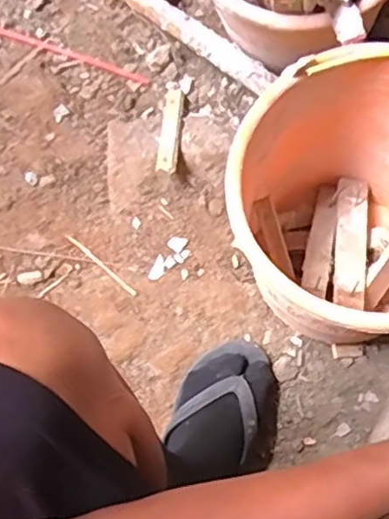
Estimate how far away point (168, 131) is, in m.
0.817
